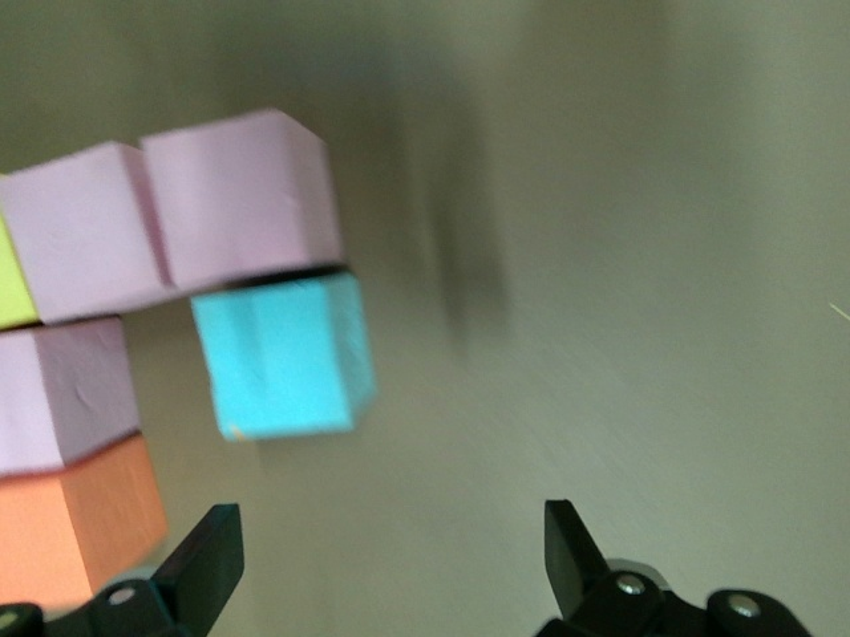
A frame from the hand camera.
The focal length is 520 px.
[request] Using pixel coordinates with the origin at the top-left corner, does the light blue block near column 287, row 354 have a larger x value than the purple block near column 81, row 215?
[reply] Yes.
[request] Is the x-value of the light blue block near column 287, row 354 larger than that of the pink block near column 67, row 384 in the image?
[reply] Yes.
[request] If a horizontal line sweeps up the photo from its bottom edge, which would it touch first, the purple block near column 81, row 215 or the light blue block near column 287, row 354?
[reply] The light blue block.
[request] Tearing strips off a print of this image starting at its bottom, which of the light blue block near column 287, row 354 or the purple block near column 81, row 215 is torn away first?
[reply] The light blue block.
